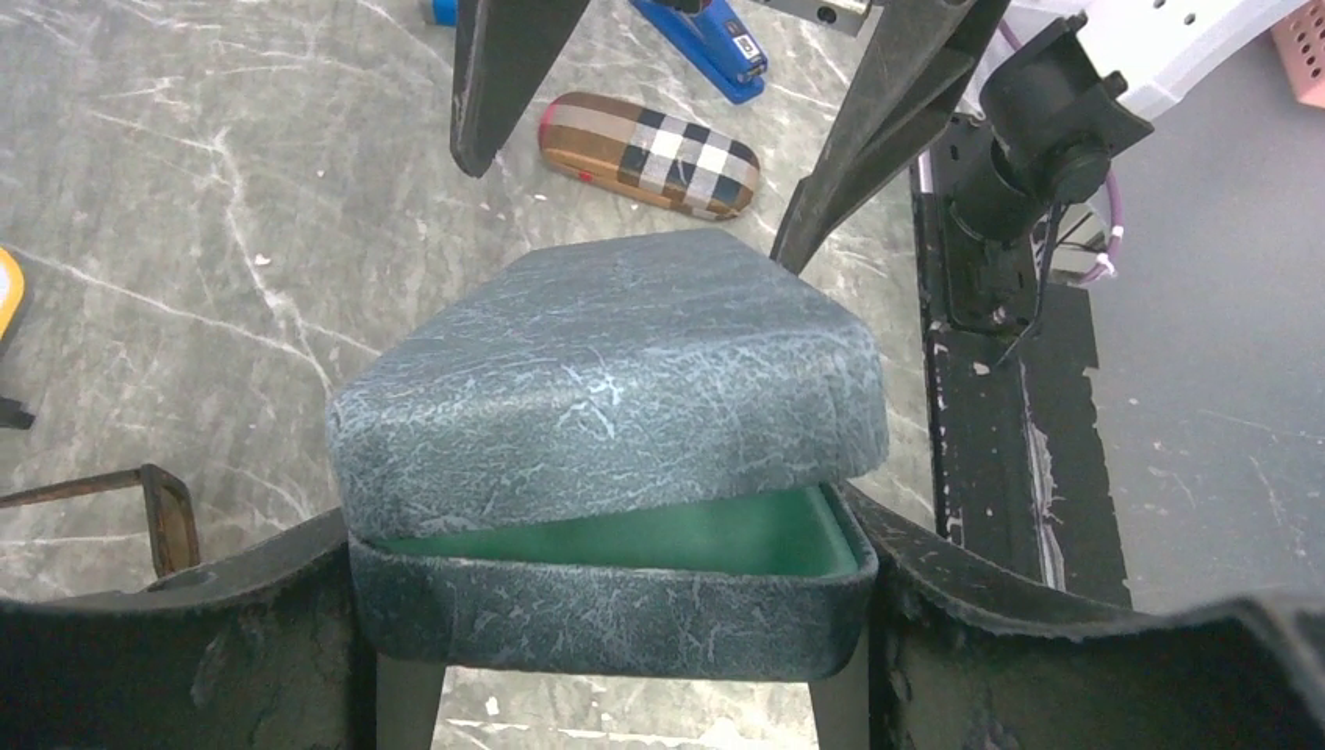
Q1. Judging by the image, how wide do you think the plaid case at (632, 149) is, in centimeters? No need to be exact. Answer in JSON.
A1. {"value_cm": 6}

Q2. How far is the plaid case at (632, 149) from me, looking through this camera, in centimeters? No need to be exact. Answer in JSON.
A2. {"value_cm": 46}

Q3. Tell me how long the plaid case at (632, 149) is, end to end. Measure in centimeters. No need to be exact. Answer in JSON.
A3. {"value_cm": 15}

